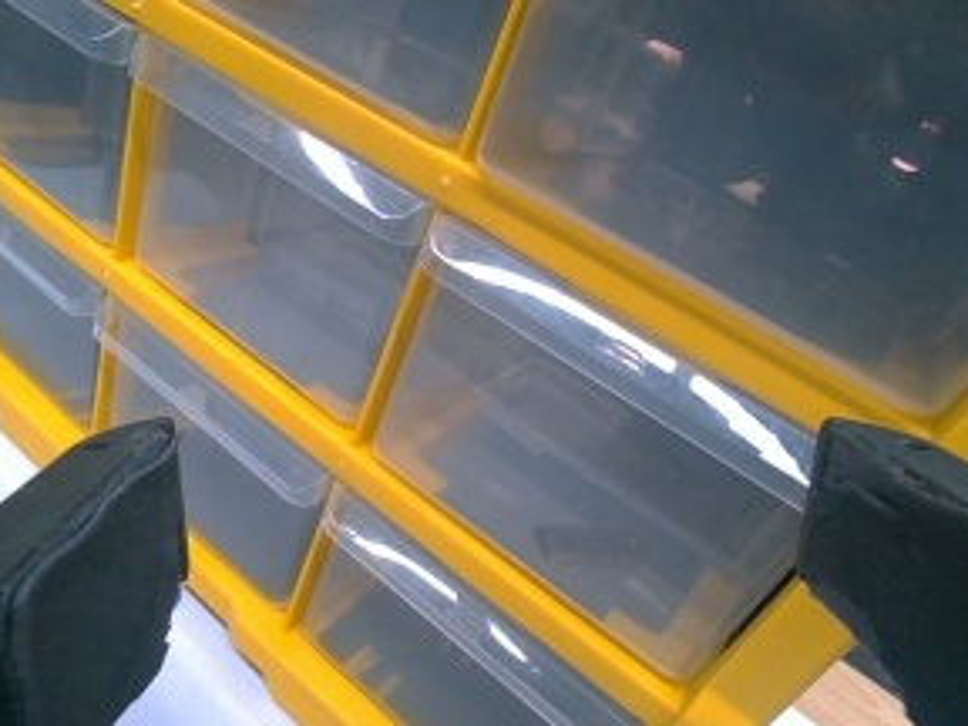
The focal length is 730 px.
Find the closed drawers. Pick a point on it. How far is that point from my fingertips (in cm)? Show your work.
Where the fingertips would meet: at (490, 445), depth ≈ 11.2 cm
Closed drawers: at (562, 455), depth ≈ 19.2 cm
Forward = object depth − fingertip depth = 19.2 − 11.2 = 8.0 cm
Right of the fingertips ≈ 2.5 cm
Down from the fingertips ≈ 0.7 cm
Distance = √(forward² + right² + down²) = √(8.0² + 2.5² + 0.7²) = 8.4 cm
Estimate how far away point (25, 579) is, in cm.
6.2
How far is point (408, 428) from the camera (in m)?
0.218
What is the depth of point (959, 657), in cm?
7.2
